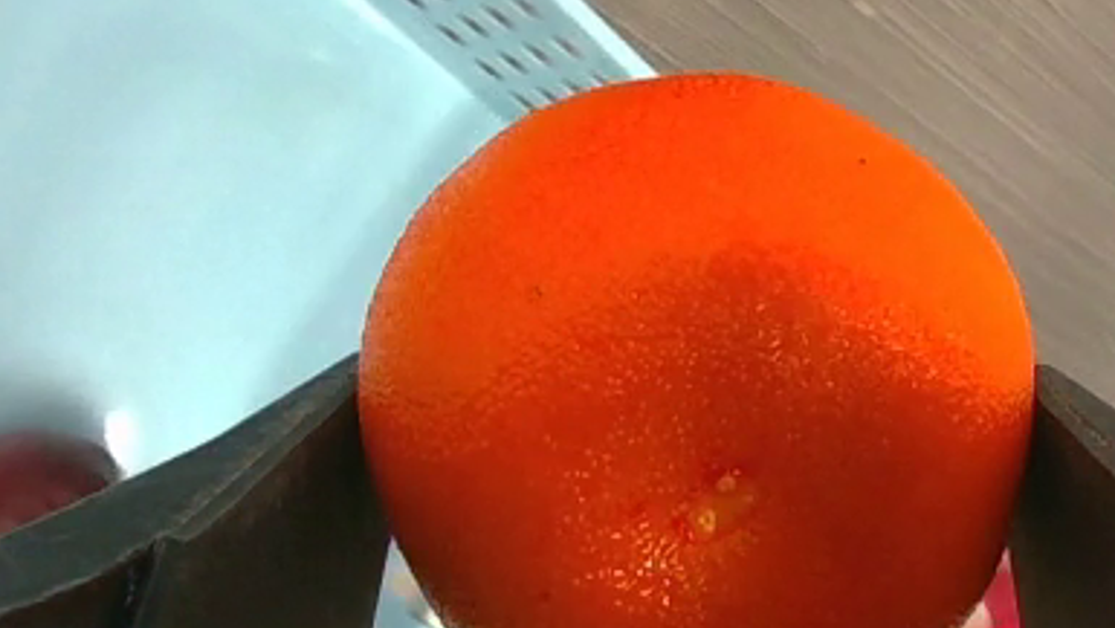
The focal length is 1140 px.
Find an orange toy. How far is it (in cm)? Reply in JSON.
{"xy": [699, 412], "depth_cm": 10.5}
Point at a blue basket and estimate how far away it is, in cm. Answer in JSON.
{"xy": [39, 134], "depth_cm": 28.7}
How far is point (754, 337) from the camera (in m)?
0.106
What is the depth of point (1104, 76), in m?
0.528
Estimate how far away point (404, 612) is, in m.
0.284
